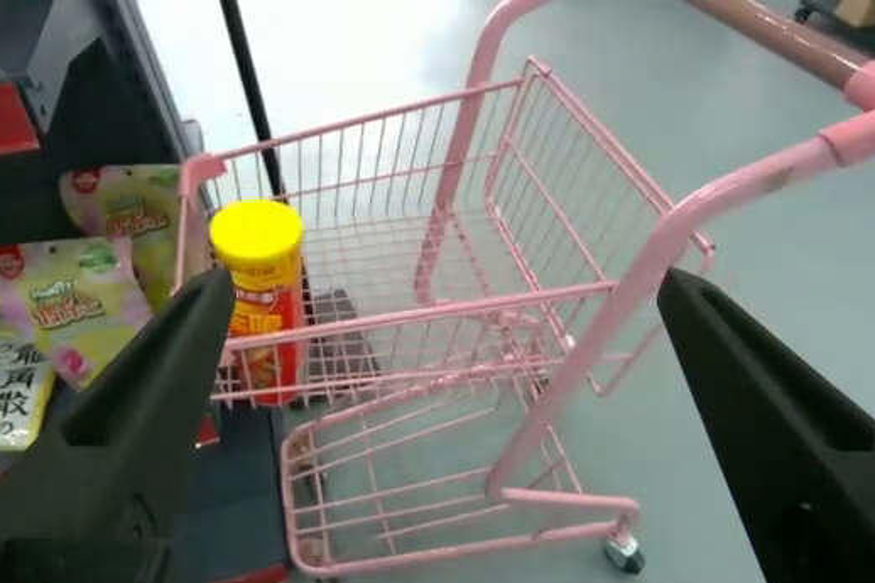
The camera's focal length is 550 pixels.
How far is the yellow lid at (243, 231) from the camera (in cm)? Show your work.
Actual span ≈ 6.8 cm
Opposite edges: (210, 231), (303, 231)
Apparent span = 303 − 210 = 93 px
Distance from the camera = focal length × actual span / apparent span = 550 × 6.8 / 93 = 40.2 cm
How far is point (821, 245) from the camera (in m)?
1.597
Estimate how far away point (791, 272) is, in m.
1.531
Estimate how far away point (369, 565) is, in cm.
91.9
